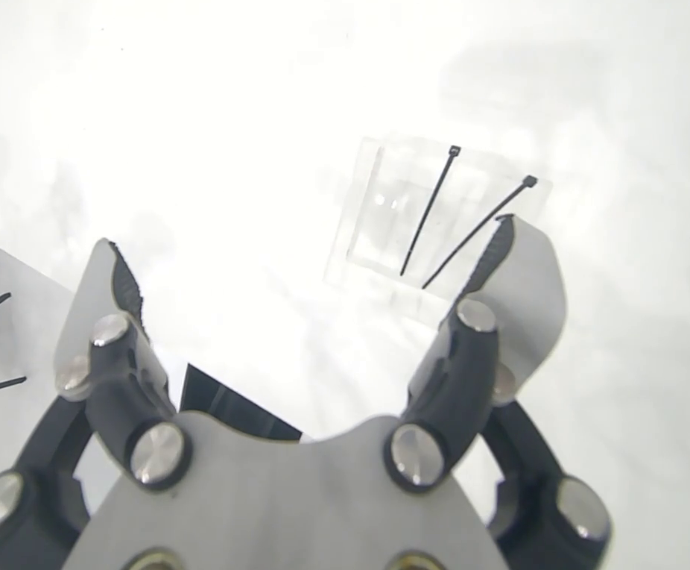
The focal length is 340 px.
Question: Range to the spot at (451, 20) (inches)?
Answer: Estimated at 6.5 in.

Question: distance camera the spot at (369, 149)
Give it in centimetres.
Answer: Its depth is about 21.0 cm.

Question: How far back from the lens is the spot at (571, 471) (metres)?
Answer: Around 0.248 m.

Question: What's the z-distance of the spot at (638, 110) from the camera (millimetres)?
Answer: The spot at (638, 110) sits about 160 mm away.

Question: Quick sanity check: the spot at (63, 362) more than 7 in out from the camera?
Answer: No

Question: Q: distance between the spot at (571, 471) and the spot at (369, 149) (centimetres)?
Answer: Around 23.8 cm, point to point.

